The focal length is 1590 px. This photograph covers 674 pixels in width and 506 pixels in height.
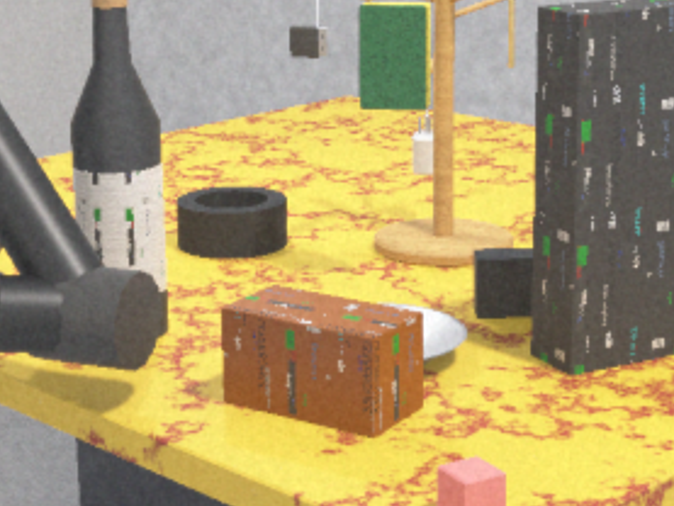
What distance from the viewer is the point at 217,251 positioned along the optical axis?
159.8 cm

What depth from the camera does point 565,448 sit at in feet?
3.717

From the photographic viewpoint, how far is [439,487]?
1031mm

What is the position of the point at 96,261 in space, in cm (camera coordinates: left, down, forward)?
(18.3, 0.6, 120.3)

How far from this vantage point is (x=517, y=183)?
1.892 metres

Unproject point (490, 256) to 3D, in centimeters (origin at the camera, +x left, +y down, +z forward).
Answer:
(-13.4, 0.3, 140.3)

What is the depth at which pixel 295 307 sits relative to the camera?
1200 millimetres

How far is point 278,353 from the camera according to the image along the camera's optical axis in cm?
118.2

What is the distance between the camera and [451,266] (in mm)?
1564

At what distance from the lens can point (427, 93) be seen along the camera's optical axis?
4.649 ft

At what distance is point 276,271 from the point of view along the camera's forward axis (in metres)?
1.558

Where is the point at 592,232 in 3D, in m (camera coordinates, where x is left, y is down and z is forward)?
(-0.198, -0.016, 1.246)
